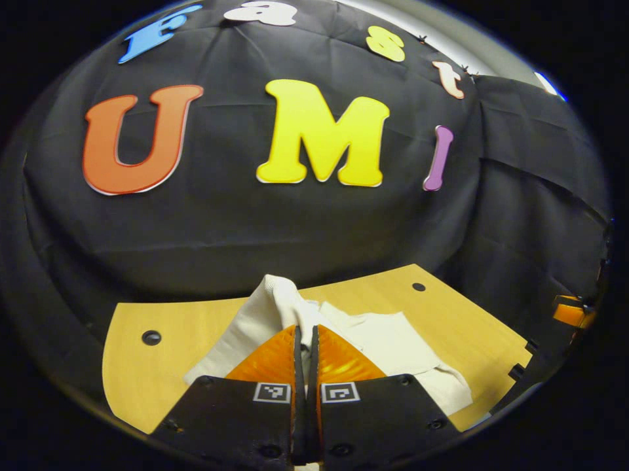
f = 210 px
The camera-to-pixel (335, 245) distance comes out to 25.2 inches.
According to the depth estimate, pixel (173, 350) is 11.6 inches from the camera.
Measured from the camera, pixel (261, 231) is 20.6 inches away.
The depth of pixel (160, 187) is 14.6 inches.
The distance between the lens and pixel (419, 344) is 16.7 inches.
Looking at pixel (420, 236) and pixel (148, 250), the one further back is pixel (420, 236).
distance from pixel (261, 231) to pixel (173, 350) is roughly 15.4 inches
